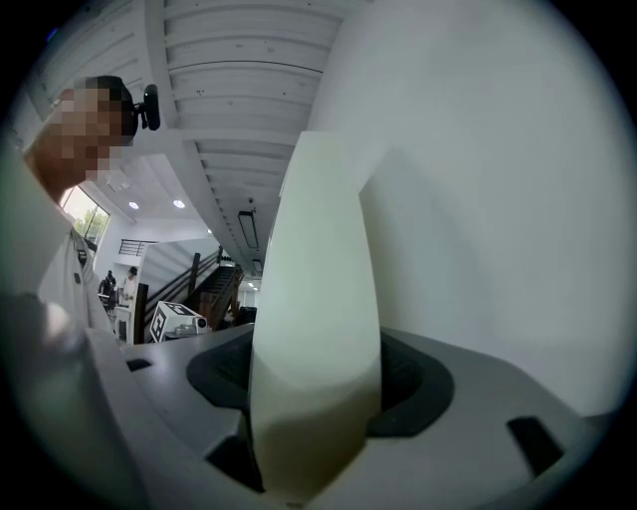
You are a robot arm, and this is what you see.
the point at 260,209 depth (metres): 2.5
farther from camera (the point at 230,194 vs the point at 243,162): point at 230,194
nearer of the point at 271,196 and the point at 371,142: point at 371,142
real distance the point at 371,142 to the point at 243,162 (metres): 1.9
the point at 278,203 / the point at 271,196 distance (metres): 0.2
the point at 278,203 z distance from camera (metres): 2.4
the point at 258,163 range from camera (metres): 1.6
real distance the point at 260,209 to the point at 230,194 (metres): 0.6
